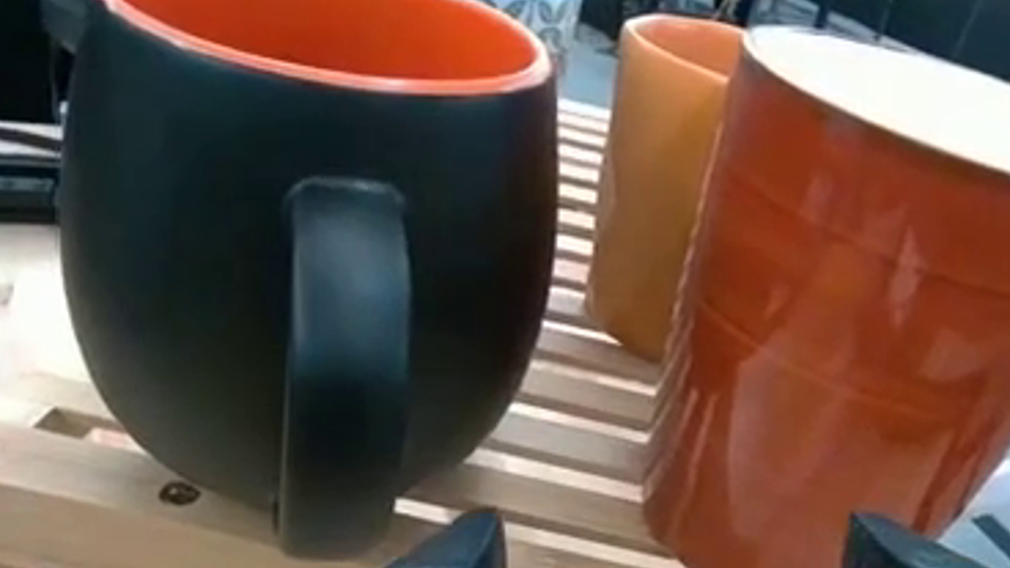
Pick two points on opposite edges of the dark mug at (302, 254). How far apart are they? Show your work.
Actual span ≈ 9.8 cm
Opposite edges: (63, 228), (546, 282)
Span in pixels = sqrt((546 - 63)^2 + (282 - 228)^2) = 486 px
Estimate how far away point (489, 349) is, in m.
0.191
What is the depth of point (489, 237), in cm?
17.5
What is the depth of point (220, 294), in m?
0.161
